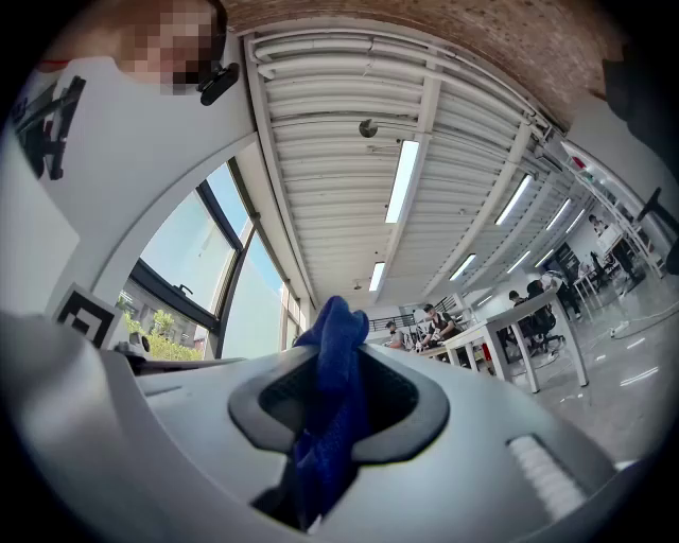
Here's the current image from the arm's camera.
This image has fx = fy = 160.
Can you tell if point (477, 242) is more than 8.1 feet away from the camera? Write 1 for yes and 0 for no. 1
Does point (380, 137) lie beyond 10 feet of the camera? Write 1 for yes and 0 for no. 0
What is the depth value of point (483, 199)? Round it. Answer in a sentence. Point (483, 199) sits about 8 feet away.
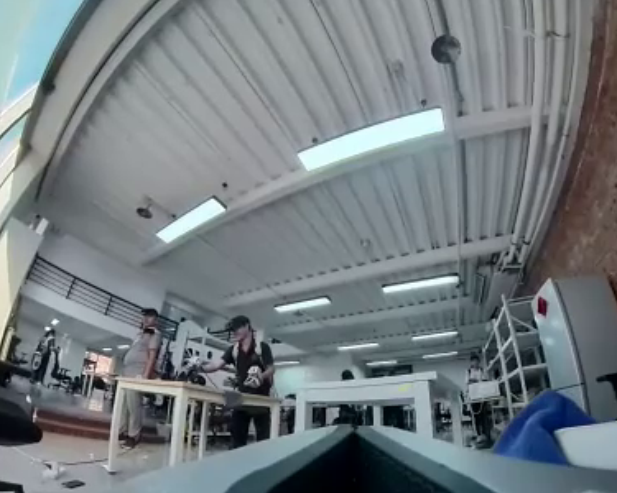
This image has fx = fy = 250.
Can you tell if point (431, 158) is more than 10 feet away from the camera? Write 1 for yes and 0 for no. 0
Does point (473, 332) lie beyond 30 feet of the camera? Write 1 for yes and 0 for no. 0
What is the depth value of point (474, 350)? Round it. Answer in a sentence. Point (474, 350) sits about 13 feet away.
